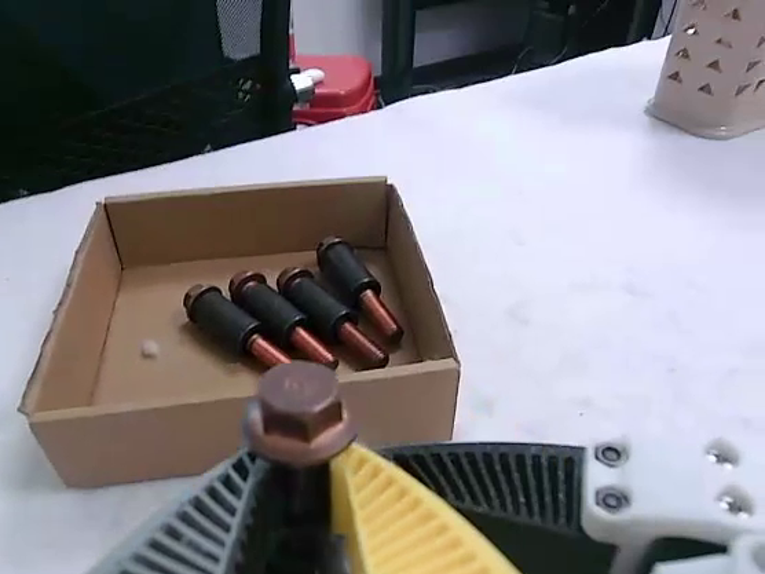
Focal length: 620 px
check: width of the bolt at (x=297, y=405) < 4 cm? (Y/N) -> Y
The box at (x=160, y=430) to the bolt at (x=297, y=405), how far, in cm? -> 15.8 cm
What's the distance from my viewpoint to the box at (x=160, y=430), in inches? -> 10.2 in
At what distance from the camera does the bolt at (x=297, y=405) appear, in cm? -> 11.6 cm
